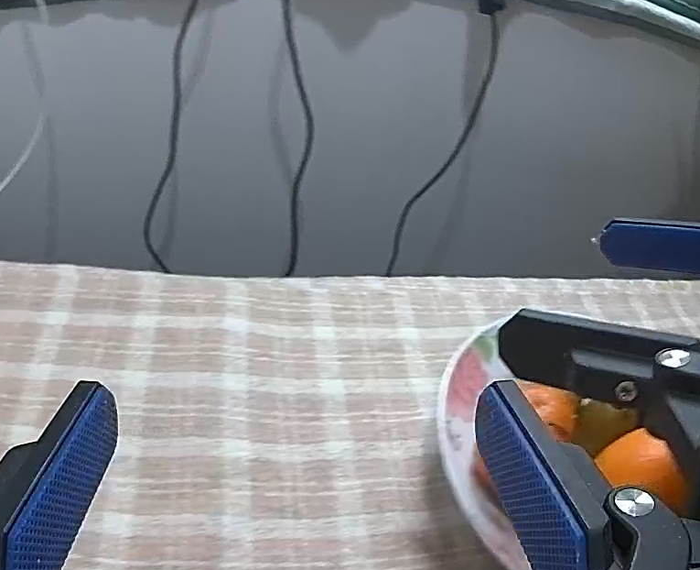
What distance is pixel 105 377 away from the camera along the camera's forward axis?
24.7cm

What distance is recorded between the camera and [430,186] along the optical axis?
20.60 inches

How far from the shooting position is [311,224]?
0.525 metres

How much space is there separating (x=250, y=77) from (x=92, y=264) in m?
0.239

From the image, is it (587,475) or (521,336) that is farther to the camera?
(521,336)

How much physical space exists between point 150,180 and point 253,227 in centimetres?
10.6

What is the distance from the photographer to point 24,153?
41.4 cm

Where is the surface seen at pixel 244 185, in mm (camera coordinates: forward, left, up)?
(484, 92, 87)

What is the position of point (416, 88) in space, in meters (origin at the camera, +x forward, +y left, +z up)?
(0.454, -0.059, 0.164)

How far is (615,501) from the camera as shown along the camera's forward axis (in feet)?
0.255

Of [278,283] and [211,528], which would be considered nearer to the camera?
[211,528]

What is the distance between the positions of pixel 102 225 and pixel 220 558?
0.370 metres

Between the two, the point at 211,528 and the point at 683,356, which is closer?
the point at 683,356

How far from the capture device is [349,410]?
0.873 ft

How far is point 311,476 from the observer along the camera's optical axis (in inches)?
9.23

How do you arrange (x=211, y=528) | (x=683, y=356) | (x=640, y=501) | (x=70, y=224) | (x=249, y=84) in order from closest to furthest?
1. (x=640, y=501)
2. (x=683, y=356)
3. (x=211, y=528)
4. (x=249, y=84)
5. (x=70, y=224)

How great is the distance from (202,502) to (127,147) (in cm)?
32.8

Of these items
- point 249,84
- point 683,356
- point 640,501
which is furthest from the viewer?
point 249,84

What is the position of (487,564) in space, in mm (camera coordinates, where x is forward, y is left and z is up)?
(214, -60, -119)

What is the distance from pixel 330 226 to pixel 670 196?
1.365 feet

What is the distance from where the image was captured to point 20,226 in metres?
0.458

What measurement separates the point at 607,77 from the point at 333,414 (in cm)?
42.2

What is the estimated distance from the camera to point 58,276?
0.938 feet
